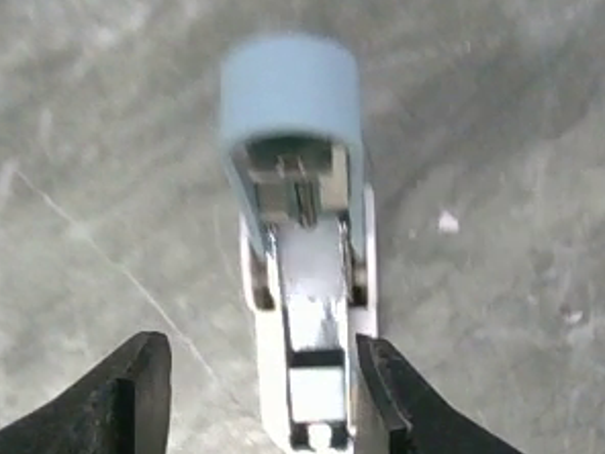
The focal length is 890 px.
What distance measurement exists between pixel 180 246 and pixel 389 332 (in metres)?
0.053

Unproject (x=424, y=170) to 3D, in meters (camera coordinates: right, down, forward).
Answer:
(0.027, -0.012, 0.199)

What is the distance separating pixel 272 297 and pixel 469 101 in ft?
0.199

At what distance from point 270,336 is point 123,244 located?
41mm

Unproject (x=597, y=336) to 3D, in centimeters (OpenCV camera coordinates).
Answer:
(6.8, 2.5, 20.5)

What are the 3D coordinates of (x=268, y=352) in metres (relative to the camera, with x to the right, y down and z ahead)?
(-0.008, 0.029, 0.202)

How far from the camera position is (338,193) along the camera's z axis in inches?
6.15

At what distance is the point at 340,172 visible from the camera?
144 mm

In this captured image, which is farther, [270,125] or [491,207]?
[491,207]

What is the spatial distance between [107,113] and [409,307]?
82mm

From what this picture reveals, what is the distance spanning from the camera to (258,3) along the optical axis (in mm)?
193

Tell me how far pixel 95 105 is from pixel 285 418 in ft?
0.271

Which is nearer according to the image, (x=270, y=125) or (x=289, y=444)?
(x=270, y=125)

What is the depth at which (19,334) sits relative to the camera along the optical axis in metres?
0.213

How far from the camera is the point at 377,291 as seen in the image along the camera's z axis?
0.640ft

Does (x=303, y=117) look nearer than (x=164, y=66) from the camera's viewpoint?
Yes

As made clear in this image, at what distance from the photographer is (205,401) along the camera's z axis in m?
0.214

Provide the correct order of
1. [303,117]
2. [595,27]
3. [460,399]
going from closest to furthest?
1. [303,117]
2. [595,27]
3. [460,399]

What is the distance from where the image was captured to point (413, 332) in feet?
0.681

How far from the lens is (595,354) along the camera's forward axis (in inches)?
8.13

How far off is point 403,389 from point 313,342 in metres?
0.076

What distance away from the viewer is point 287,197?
0.153 meters

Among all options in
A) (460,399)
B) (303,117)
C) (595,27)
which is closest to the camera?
(303,117)
